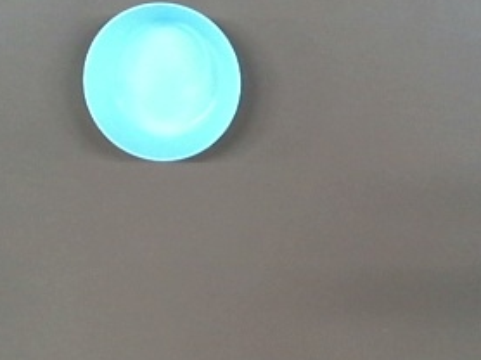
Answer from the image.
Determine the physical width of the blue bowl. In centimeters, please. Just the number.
12.5

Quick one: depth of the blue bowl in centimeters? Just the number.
55.1

